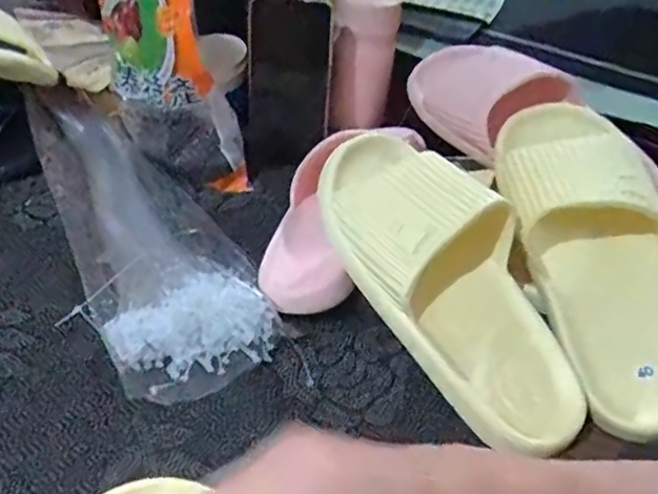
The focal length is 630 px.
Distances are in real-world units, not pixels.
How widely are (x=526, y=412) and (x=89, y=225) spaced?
1.266 ft

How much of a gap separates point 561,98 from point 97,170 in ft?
1.408

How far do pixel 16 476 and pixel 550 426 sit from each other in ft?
1.093

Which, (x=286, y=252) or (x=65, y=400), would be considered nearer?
(x=65, y=400)

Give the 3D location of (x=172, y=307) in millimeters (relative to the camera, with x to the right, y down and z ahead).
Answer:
(-111, 43, 444)

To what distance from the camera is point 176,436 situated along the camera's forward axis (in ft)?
1.323

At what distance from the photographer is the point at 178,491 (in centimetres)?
35.6

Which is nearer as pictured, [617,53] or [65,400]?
[65,400]

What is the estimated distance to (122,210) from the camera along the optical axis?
1.840 feet

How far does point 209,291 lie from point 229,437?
0.360ft

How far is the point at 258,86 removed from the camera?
0.616m

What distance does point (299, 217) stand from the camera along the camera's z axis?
515 millimetres

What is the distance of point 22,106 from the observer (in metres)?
0.628

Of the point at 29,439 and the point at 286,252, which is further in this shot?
the point at 286,252

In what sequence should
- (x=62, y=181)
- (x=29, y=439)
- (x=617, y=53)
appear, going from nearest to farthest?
(x=29, y=439) < (x=62, y=181) < (x=617, y=53)

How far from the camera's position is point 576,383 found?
0.424 meters

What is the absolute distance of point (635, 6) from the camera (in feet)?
2.555

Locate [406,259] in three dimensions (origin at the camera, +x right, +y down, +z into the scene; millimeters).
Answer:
(52, 8, 418)

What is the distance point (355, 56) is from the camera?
0.627 meters

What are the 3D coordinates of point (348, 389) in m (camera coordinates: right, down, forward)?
(0.014, 0.101, 0.442)

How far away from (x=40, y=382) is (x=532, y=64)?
48.6cm

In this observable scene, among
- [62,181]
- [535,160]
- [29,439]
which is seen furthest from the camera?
[62,181]

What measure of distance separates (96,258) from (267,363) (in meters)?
0.180
